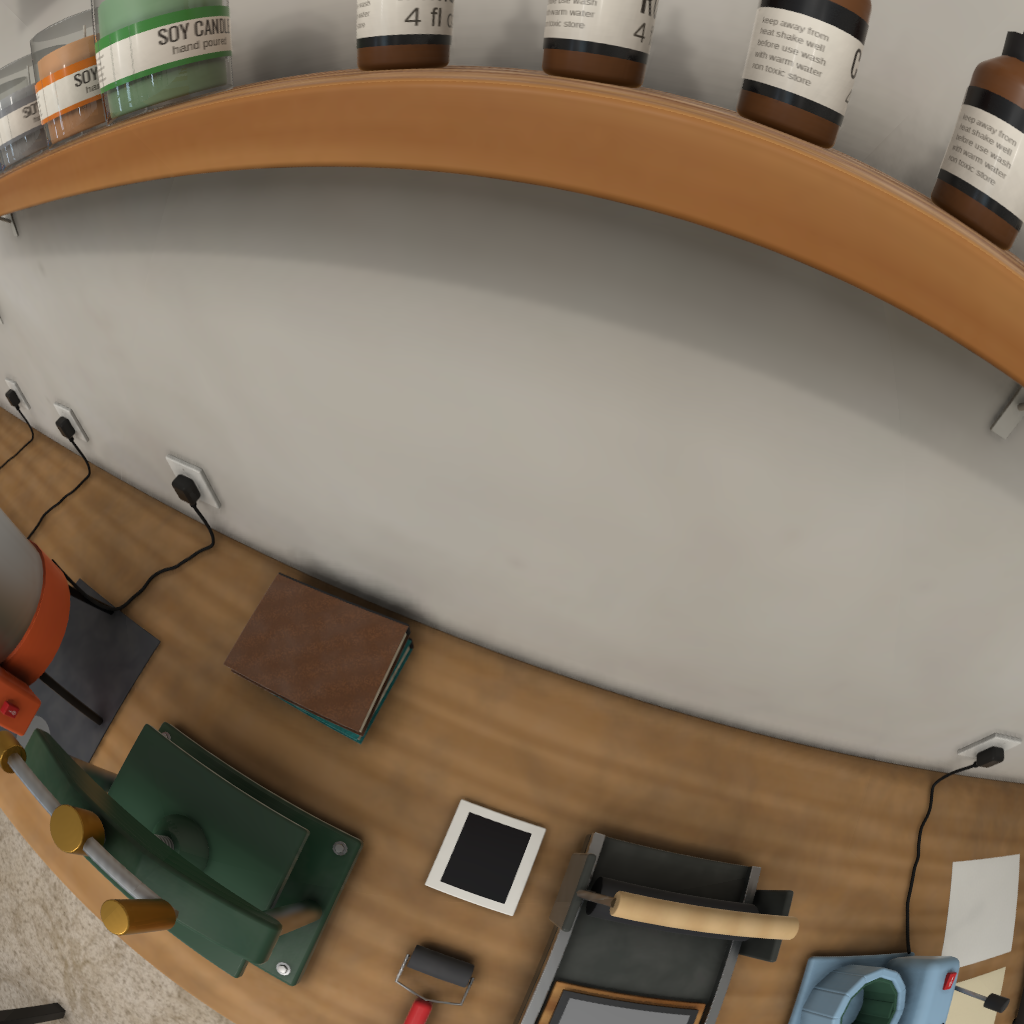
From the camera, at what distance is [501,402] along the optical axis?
1.130ft

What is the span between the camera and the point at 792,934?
306 millimetres

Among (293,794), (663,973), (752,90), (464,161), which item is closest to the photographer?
(464,161)

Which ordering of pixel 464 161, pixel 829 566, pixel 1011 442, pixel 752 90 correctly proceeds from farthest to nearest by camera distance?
1. pixel 829 566
2. pixel 1011 442
3. pixel 752 90
4. pixel 464 161

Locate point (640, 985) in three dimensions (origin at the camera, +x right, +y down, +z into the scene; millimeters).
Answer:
(147, 541, 373)

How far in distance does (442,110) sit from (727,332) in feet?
0.749

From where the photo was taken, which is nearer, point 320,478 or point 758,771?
point 320,478

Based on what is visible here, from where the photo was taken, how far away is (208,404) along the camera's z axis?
1.570ft

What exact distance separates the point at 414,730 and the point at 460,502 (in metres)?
0.330

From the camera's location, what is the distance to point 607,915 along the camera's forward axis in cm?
39.3

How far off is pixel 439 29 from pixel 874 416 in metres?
0.294

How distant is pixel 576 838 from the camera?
1.692ft

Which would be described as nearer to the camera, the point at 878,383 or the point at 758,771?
the point at 878,383

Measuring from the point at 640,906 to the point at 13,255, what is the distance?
1.115 metres

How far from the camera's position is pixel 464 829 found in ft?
1.666

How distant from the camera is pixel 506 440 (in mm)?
371

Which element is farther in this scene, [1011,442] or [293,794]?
[293,794]

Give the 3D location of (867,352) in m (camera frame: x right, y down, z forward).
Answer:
(0.197, -0.088, 0.217)

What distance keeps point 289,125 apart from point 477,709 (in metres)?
0.638

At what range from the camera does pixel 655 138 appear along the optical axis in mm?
57

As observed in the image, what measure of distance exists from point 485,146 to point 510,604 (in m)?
0.519

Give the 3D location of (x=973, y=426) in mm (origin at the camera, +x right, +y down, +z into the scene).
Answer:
(284, -53, 210)

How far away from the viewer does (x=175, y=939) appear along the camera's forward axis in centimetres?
35.5
